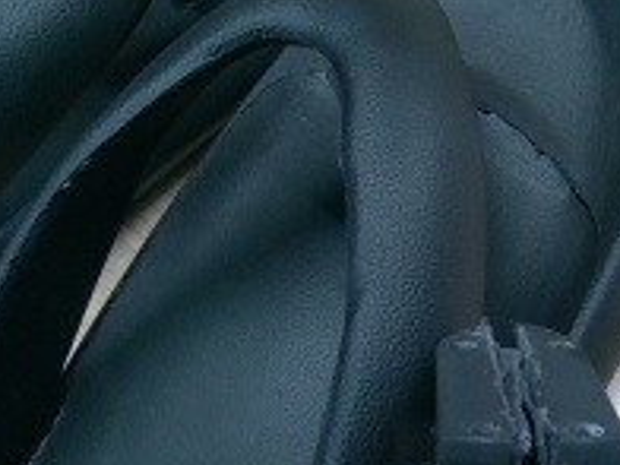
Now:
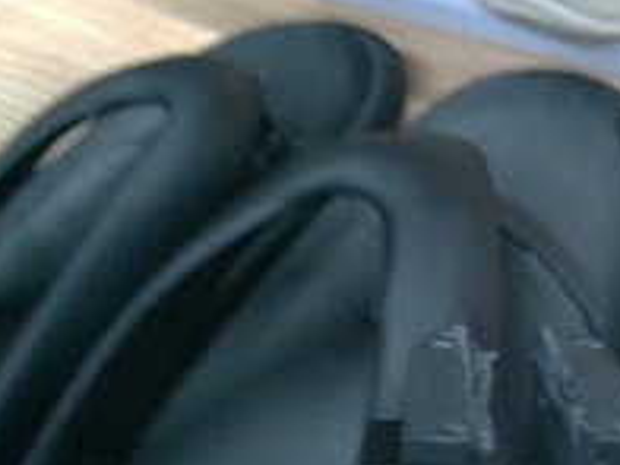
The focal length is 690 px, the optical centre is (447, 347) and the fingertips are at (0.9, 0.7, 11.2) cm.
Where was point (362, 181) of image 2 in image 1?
[306, 27]
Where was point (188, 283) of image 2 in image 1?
[102, 161]
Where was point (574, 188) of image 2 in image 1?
[531, 40]
